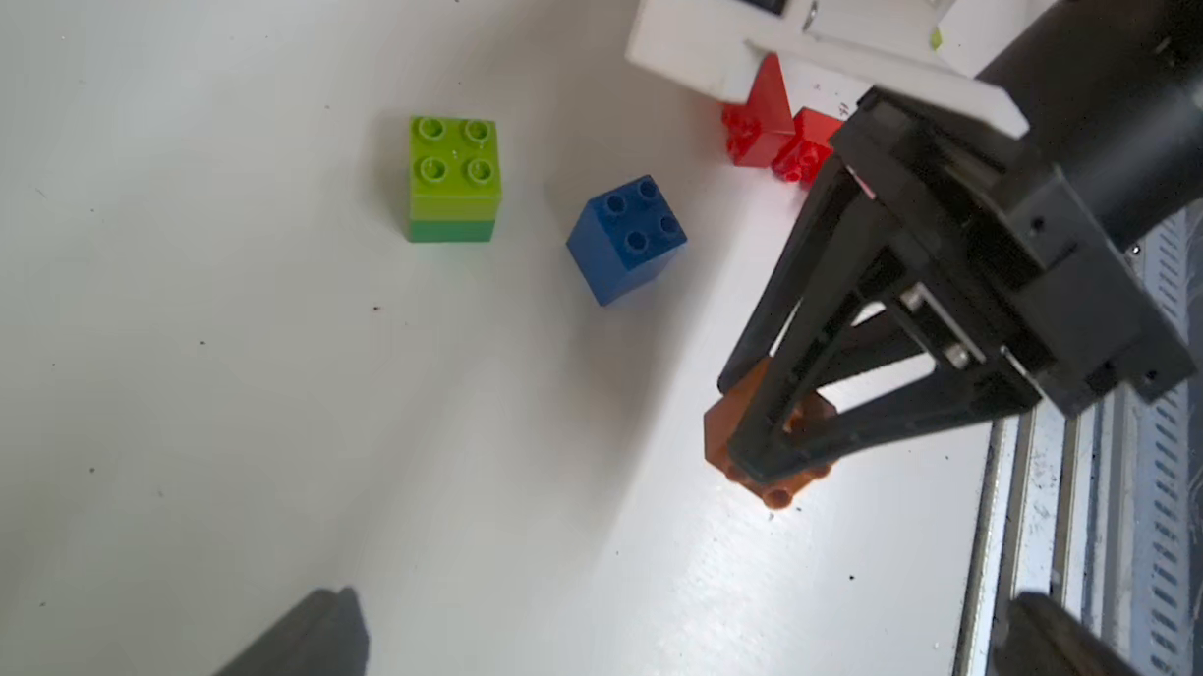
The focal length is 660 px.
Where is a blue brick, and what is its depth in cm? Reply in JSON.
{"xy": [627, 239], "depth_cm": 25.6}
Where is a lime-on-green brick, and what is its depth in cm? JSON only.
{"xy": [452, 176], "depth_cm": 24.0}
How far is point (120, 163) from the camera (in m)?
0.24
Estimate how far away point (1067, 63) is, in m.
0.16
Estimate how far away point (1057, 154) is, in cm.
15.7
